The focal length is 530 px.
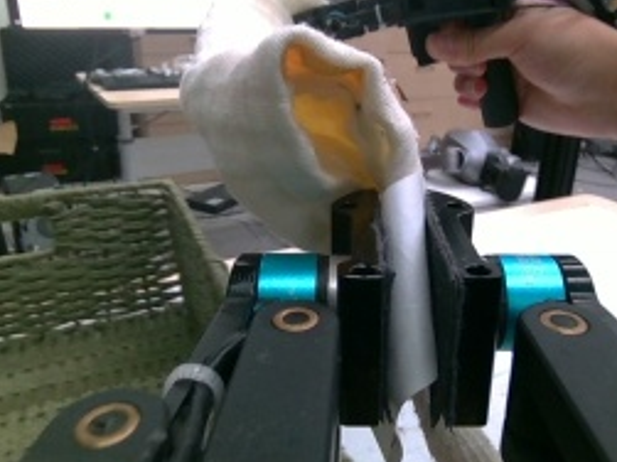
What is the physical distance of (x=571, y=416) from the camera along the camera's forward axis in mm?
57

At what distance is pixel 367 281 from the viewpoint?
0.258 feet

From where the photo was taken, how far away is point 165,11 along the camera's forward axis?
1635mm

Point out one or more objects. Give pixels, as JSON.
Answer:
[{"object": "cloth", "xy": [313, 124]}]

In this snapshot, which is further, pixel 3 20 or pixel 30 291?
pixel 3 20

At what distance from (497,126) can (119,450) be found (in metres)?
0.34

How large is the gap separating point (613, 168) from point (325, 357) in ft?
12.28

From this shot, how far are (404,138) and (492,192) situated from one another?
2.73 meters

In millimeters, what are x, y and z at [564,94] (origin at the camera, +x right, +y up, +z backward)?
(147, 78, -293)

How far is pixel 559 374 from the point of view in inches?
2.38

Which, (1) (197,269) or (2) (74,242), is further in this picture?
(2) (74,242)

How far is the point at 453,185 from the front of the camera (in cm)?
272.2

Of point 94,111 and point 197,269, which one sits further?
point 94,111

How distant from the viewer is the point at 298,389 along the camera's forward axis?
2.36 inches

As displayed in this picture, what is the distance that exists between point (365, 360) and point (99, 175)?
2.78m

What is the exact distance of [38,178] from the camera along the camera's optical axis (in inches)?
68.61

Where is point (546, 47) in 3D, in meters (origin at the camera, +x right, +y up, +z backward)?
(0.131, 0.101, -0.279)

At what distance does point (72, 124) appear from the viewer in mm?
2524
